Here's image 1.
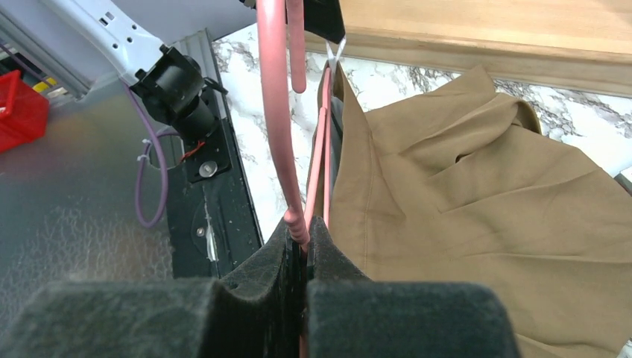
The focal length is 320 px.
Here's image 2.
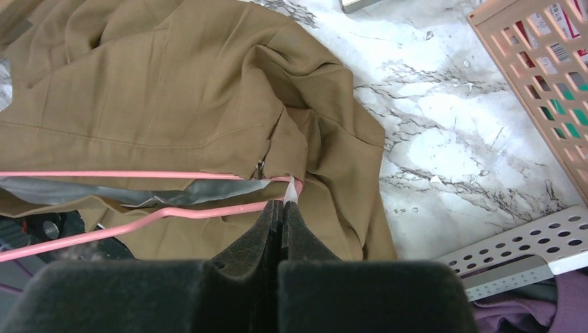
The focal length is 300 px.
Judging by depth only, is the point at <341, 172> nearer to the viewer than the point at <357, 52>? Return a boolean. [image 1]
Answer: true
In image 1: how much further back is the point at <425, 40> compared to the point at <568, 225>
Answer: With the point at <568, 225> set to zero depth, the point at <425, 40> sits at 15.9 cm.
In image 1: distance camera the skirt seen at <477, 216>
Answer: The estimated depth of the skirt seen at <477, 216> from the camera is 31.7 cm.
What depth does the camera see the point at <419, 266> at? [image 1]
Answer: Relative to the camera, the point at <419, 266> sits at a depth of 32.1 cm.
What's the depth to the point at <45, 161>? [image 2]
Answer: The z-distance from the camera to the point at <45, 161> is 27.6 cm.
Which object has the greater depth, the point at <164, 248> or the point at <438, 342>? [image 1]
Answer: Of the point at <164, 248> and the point at <438, 342>, the one farther from the camera is the point at <164, 248>.
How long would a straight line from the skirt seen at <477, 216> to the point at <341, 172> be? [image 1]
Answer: Going straight from the skirt seen at <477, 216> to the point at <341, 172> covers 14.4 cm.
